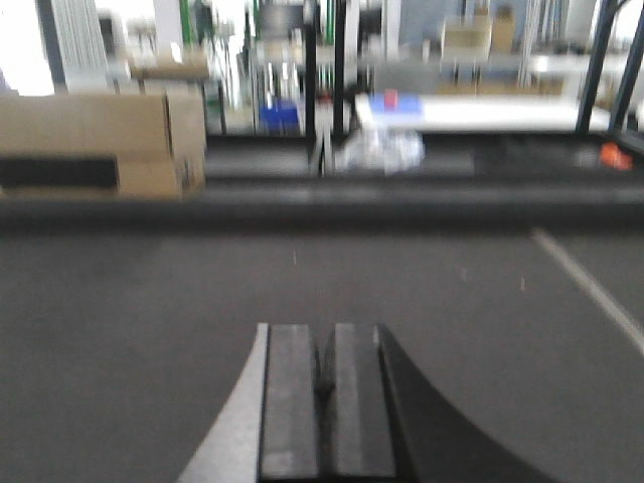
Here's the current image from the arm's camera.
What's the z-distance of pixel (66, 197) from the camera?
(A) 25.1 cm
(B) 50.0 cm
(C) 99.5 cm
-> C
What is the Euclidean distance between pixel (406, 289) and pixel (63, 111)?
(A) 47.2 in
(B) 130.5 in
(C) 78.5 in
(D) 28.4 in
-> D
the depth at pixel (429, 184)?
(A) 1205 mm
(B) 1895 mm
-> A
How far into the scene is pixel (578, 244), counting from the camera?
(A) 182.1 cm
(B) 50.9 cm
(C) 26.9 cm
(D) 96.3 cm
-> D
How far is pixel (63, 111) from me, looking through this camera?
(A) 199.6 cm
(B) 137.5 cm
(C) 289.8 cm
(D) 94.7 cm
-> D
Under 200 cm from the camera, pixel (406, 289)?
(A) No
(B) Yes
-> B
